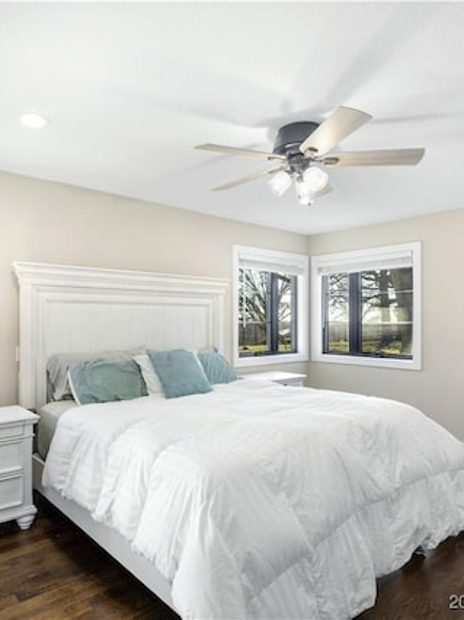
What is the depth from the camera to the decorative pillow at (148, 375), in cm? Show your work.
Edges: (140, 353), (157, 397)
Actual span parallel to the image plane ~ 35.2 cm
Span in the image = sqrt((157 - 140)**2 + (397 - 353)**2) = 47 px
Focal length ~ 440 px
Depth = focal length * actual span / span in the image = 440 * 35.2 / 47 = 329.5 cm
